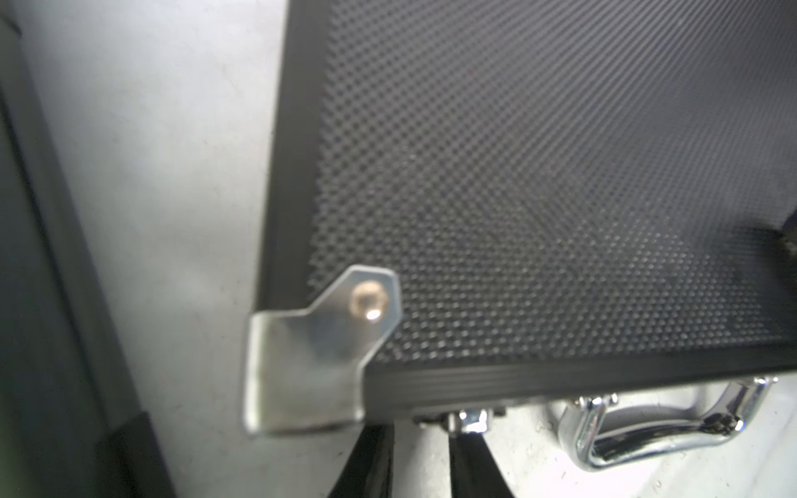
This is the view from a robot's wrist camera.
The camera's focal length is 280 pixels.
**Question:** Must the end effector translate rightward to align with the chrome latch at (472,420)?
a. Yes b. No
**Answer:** a. Yes

